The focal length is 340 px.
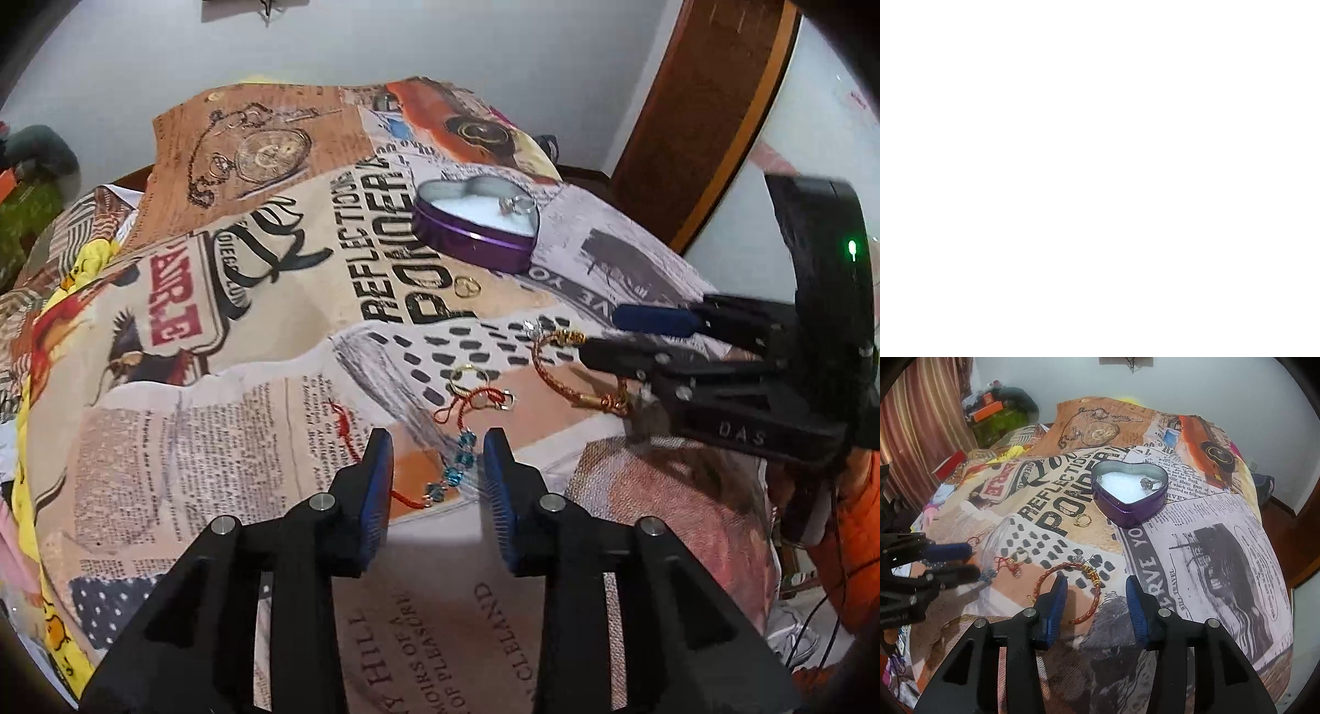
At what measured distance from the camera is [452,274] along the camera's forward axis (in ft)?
0.76

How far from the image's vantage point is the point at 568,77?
48.56 inches

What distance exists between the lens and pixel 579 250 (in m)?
0.27

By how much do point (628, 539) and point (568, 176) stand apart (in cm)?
226.2

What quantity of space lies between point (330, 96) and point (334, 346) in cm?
72.8

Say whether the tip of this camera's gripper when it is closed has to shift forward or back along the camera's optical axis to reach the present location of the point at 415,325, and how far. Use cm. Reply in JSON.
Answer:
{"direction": "forward", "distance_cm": 5.6}

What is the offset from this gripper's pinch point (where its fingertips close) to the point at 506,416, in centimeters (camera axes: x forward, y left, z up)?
(2.0, -3.0, 0.6)

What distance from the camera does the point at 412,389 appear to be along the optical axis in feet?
0.50

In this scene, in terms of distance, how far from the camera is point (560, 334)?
20.5 cm

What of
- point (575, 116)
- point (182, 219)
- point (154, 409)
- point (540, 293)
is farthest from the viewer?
point (575, 116)

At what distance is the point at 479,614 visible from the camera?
0.09 meters

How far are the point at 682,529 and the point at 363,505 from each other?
5.03 inches

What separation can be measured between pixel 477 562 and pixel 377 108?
801 millimetres

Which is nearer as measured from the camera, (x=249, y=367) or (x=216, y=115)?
(x=249, y=367)

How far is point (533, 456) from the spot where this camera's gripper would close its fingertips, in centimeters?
4.1

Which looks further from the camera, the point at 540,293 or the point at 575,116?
the point at 575,116

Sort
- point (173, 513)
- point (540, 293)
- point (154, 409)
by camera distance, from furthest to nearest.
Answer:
point (540, 293), point (154, 409), point (173, 513)

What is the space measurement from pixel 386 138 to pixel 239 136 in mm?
251

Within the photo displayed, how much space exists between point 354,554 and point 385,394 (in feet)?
0.29

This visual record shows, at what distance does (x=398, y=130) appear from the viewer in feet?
1.71

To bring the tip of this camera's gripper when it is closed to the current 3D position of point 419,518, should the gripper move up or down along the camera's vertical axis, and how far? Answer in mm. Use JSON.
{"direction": "down", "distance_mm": 25}

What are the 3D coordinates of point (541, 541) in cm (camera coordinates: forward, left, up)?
(6.6, -2.3, -4.3)

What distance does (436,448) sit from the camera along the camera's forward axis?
0.442 feet

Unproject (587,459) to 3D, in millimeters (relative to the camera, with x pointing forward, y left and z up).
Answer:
(135, -65, -47)

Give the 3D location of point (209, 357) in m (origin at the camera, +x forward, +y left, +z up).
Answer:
(0.173, 0.141, -0.002)

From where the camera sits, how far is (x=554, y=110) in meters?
1.41

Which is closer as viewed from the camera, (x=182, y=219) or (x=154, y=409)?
(x=154, y=409)
